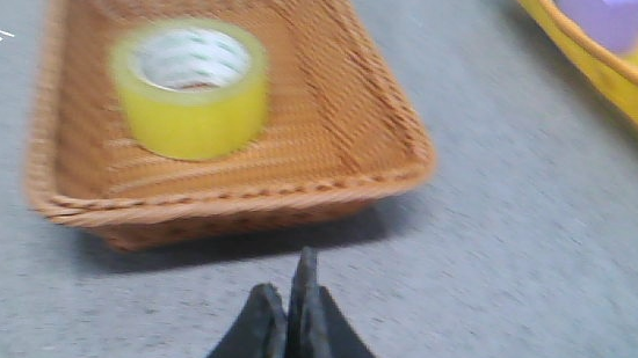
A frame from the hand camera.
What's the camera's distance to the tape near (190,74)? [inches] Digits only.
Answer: 18.2
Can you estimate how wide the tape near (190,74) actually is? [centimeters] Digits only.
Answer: 10.3
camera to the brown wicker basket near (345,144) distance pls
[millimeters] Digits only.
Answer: 427
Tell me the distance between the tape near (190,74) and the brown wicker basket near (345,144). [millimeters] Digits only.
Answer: 140
